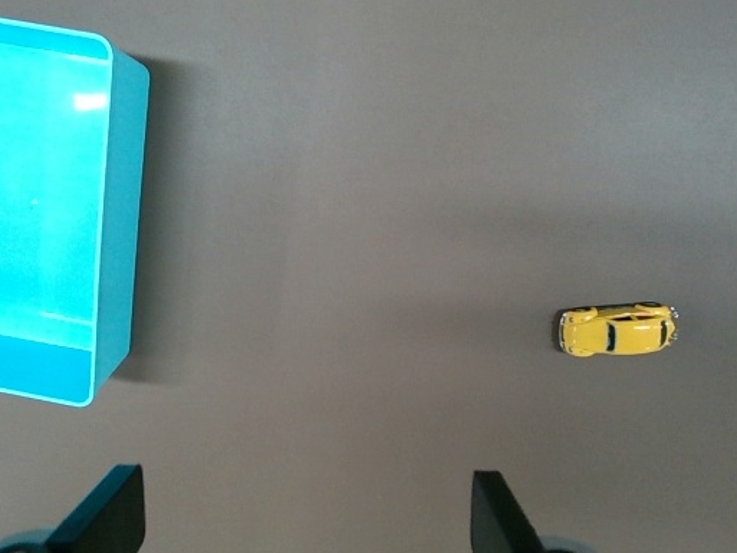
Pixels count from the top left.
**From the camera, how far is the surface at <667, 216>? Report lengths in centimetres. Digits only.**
55.5

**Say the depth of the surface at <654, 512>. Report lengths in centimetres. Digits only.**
62.4

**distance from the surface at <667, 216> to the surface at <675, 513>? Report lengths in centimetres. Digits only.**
33.4

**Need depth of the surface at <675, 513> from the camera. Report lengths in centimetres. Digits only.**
62.4

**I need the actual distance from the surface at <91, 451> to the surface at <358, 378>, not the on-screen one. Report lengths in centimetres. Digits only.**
32.1

